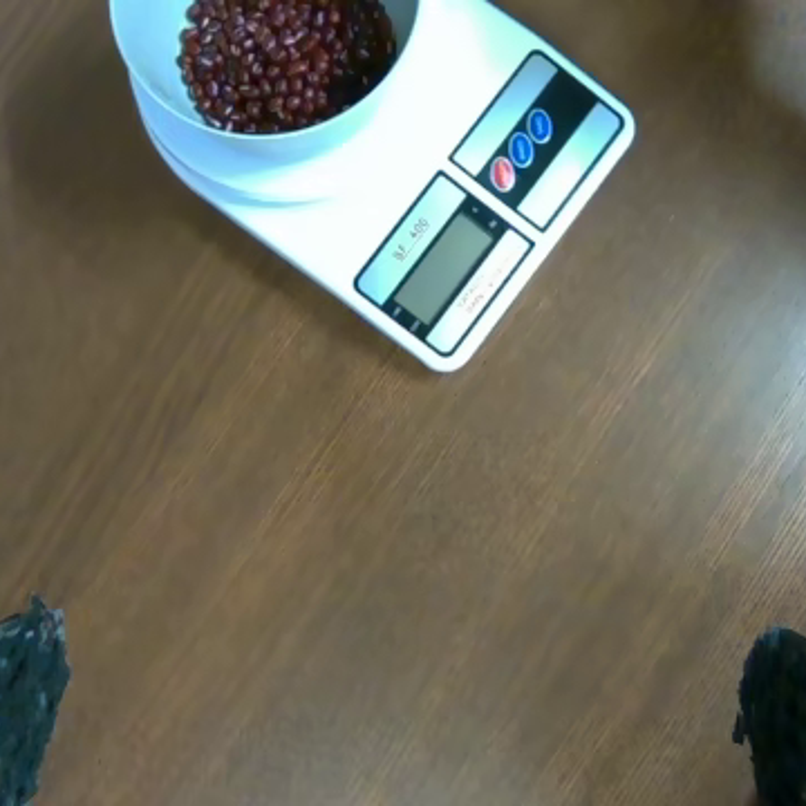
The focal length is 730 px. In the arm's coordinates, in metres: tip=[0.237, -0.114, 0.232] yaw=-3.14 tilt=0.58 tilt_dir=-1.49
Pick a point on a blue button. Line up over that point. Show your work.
Blue button: at (540, 126)
Going straight down, the gripper lands at: (437, 539)
Gap right in the image ≈ 0.047 m
Gap up in the image ≈ 0.191 m
Image right, in the arm's axes = (cos(yaw), sin(yaw)) = (cos(-3.14), sin(-3.14)) = (-1.000, -0.002)
Image up, in the arm's axes = (-sin(yaw), cos(yaw)) = (0.002, -1.000)
Move = gap right * image right + gap up * image up = 0.047 * (-1.000, -0.002) + 0.191 * (0.002, -1.000) = (-0.047, -0.191) m
Goal = tip + move = (0.237, -0.114) + (-0.047, -0.191) = (0.190, -0.305) m
Distance to move = sqrt((-0.047)^2 + (-0.191)^2) = 0.197 m
Lined up before moving (within 0.02 m)? 0.197 >= 0.02, so no
